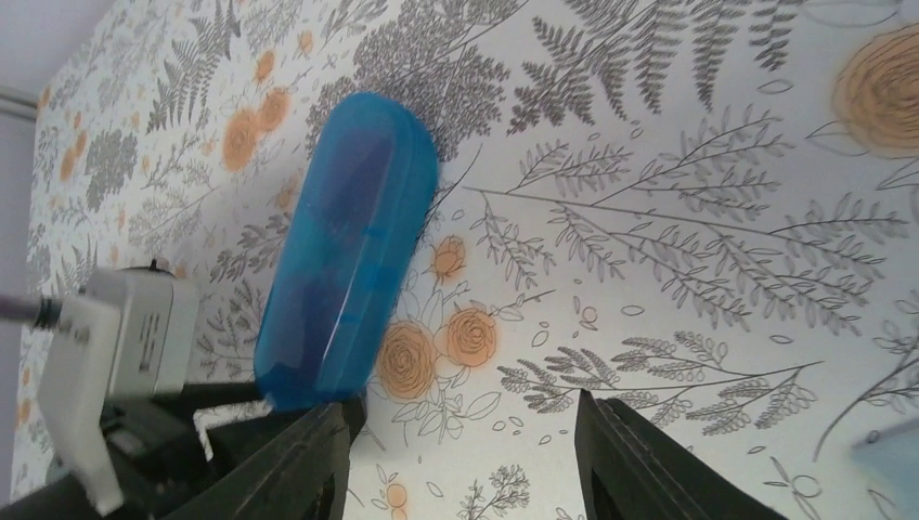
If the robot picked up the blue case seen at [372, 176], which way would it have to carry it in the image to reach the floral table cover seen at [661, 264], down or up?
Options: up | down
down
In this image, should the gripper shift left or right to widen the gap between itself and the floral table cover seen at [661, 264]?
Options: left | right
left
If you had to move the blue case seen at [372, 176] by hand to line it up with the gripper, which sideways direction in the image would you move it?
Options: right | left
right
